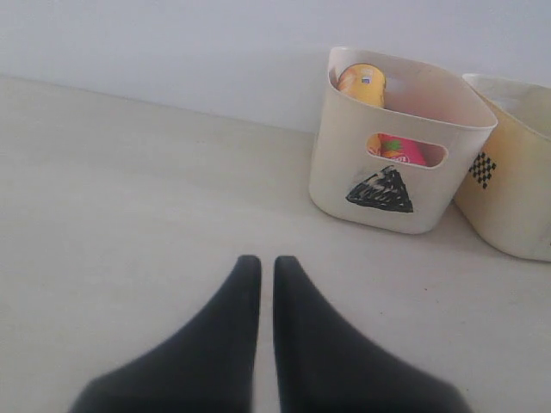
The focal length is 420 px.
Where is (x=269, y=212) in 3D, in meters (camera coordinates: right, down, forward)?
(-0.005, 0.027, 0.473)

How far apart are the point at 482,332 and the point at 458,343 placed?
33mm

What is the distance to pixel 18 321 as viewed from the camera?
0.304 meters

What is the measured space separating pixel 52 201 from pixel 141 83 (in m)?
0.290

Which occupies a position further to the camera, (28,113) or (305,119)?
(305,119)

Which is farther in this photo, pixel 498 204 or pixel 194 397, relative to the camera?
pixel 498 204

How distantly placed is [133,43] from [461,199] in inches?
19.79

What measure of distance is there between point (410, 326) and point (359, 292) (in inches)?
1.99

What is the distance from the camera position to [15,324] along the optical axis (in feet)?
0.987

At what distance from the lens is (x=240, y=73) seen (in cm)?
63.7

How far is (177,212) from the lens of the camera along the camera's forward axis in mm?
443

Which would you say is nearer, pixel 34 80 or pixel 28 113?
pixel 28 113

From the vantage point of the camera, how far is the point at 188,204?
458 millimetres

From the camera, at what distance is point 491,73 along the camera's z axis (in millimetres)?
619

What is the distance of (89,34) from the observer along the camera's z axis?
2.033ft

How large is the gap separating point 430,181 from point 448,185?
23 millimetres

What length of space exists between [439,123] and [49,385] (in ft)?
1.206

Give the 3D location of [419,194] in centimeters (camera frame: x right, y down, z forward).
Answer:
(15.3, 0.7, 44.5)

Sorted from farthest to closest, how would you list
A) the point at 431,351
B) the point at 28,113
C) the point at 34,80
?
the point at 34,80 → the point at 28,113 → the point at 431,351

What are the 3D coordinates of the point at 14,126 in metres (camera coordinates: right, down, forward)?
(-0.323, -0.076, 0.534)

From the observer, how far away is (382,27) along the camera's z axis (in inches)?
23.25

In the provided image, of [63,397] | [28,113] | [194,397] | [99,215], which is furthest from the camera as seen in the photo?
[28,113]

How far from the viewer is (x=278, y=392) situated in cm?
29.3
